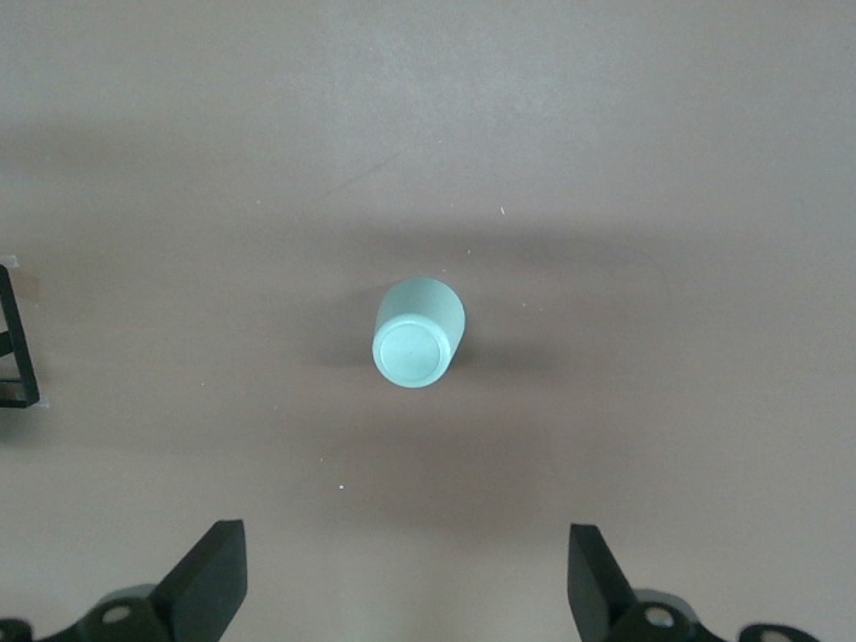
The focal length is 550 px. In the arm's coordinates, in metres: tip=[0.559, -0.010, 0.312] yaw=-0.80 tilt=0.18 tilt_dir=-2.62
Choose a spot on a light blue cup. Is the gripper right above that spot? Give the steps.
Light blue cup: at (422, 313)
Spot straight below the gripper: (446, 320)
Gap right in the picture ≈ -0.016 m
Gap up in the picture ≈ 0.008 m
Picture right, in the arm's axes = (cos(yaw), sin(yaw)) = (cos(-0.80), sin(-0.80)) = (0.697, -0.717)
Picture up, in the arm's axes = (-sin(yaw), cos(yaw)) = (0.717, 0.697)
Move = gap right × picture right + gap up × picture up = -0.016 × (0.697, -0.717) + 0.008 × (0.717, 0.697) = (-0.005, 0.017) m
Target = tip + move = (0.559, -0.010) + (-0.005, 0.017) = (0.554, 0.007) m
Length of the move = √((-0.005)² + 0.017²) = 0.018 m
Lined up (within 0.02 m)? 0.018 < 0.02, so yes
